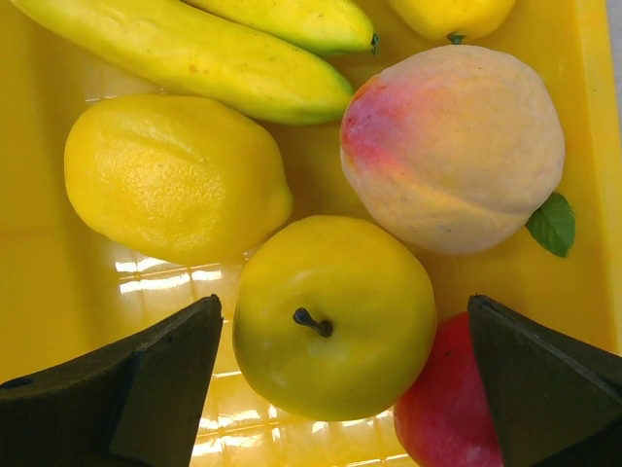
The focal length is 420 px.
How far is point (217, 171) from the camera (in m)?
0.141
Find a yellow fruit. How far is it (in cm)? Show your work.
Location: (174, 174)
Edge pixels: (65, 172), (287, 187)
Span in the image = sqrt((287 - 65)^2 + (187 - 172)^2) = 223 px
True span ≈ 7.9 cm
Distance = focal length * true span / span in the image = 420 * 7.9 / 223 = 14.9 cm
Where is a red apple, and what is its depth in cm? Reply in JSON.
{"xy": [443, 425], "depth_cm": 14.3}
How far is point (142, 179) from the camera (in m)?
0.140
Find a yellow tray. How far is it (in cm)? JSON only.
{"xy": [43, 291], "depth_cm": 17.9}
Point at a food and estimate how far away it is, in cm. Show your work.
Location: (334, 320)
Edge pixels: (318, 419), (352, 218)
Span in the image = sqrt((352 - 318)^2 + (419 - 218)^2) = 204 px
True span ≈ 7.1 cm
Distance = focal length * true span / span in the image = 420 * 7.1 / 204 = 14.6 cm
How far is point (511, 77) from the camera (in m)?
0.134
